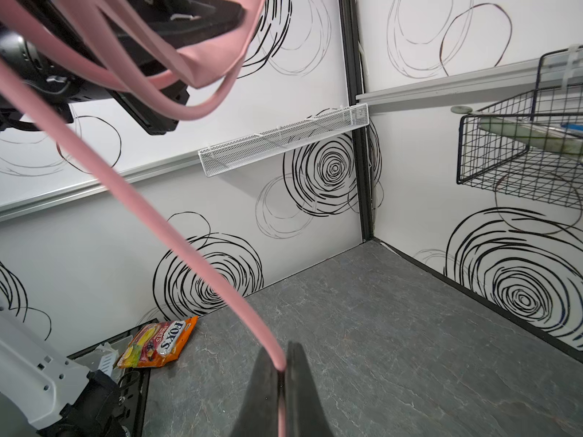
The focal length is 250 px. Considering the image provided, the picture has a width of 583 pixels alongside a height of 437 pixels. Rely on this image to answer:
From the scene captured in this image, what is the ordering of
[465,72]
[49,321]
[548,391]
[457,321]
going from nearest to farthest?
[548,391] → [465,72] → [457,321] → [49,321]

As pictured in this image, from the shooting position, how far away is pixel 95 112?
20.11 inches

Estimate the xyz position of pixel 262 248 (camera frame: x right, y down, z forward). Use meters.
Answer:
(-0.093, 0.089, 0.763)

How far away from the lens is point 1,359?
0.29 meters

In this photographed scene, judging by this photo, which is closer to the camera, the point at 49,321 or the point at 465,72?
the point at 465,72

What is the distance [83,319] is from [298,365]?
0.79 meters

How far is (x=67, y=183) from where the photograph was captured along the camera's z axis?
0.52 metres

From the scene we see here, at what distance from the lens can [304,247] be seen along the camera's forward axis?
82.1 cm

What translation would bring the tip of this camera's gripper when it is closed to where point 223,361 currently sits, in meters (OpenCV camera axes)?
(-0.144, 0.244, 0.436)

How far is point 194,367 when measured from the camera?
0.53 meters

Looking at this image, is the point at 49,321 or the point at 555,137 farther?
the point at 49,321

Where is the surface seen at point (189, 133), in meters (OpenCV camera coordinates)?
(-0.254, -0.197, 0.593)

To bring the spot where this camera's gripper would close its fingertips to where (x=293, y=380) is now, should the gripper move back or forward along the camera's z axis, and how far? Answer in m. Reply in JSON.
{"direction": "back", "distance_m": 0.022}

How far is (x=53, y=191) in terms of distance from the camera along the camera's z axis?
0.50 m

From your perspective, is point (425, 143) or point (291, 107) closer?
point (425, 143)

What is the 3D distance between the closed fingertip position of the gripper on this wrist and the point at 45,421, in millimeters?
438

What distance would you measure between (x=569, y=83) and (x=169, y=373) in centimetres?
81.7

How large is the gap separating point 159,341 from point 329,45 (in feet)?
2.74

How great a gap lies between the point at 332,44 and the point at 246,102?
0.946ft

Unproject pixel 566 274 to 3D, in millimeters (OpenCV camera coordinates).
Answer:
(470, 90, 443)

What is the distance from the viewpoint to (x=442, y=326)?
510mm

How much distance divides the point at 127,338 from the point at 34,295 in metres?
0.23

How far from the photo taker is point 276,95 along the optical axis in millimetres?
653

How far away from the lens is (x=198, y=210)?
2.153 feet

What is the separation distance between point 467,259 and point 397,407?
37.0 cm

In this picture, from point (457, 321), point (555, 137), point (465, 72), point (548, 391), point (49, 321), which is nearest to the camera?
point (555, 137)

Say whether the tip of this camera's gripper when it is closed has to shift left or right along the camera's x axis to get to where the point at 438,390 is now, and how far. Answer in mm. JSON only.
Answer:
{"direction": "right", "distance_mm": 245}
